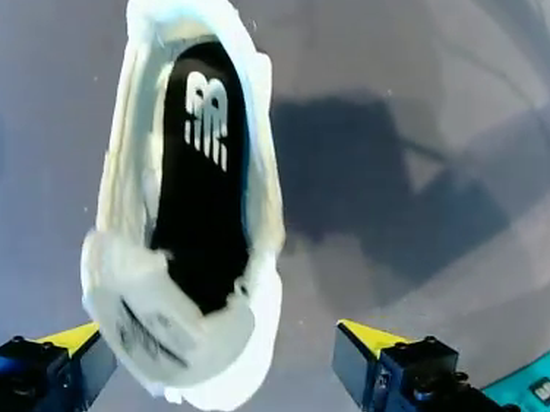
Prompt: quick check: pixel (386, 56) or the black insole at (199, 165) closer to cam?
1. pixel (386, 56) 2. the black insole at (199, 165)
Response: 2

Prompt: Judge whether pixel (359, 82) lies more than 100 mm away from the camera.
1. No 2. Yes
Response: 2

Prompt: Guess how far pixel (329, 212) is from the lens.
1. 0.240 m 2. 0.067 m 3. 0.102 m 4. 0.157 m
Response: 1

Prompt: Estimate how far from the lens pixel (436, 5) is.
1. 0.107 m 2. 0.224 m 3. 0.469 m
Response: 2

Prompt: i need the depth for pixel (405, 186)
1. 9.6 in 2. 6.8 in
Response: 1

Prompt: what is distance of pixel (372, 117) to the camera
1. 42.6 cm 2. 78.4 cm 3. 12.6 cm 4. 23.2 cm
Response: 4

